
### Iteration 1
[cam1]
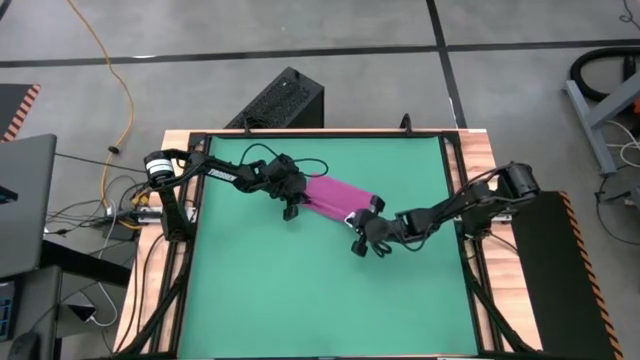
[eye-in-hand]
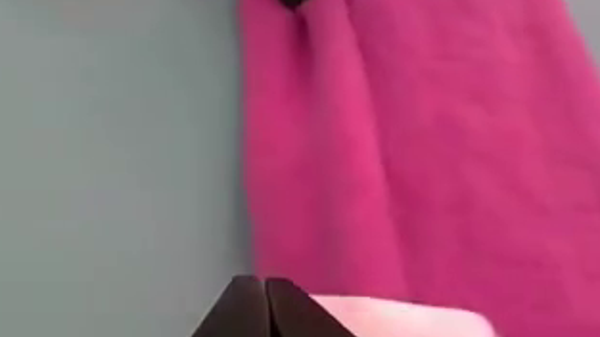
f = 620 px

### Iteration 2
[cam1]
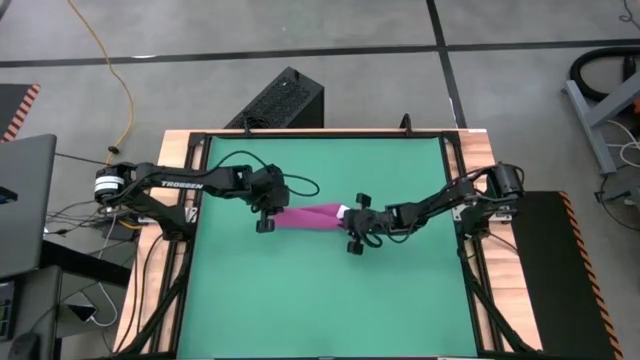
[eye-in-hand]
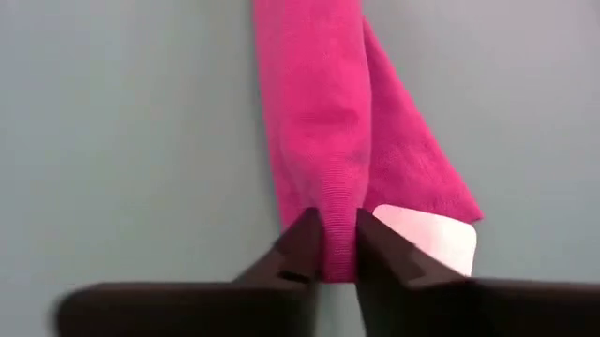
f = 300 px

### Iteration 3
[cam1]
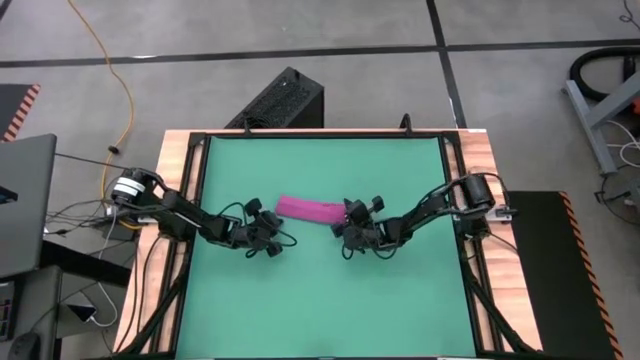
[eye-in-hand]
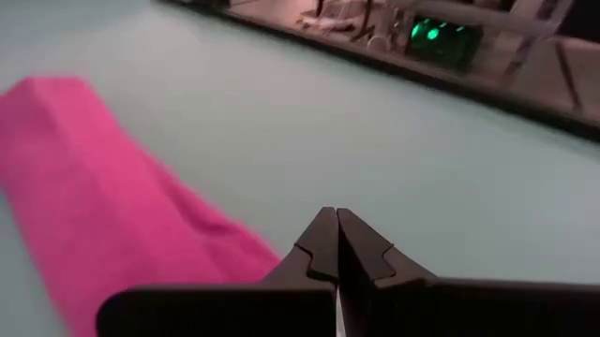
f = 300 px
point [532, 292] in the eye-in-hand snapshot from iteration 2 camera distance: 35mm
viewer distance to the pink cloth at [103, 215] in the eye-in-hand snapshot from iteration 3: 164mm
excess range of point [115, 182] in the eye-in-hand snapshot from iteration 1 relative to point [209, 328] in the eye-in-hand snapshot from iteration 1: 118mm
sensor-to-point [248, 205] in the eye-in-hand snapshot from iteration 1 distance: 208mm
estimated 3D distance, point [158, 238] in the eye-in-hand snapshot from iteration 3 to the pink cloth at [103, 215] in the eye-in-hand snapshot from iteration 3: 35mm
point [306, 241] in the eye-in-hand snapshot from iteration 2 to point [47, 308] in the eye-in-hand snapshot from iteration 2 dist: 140mm
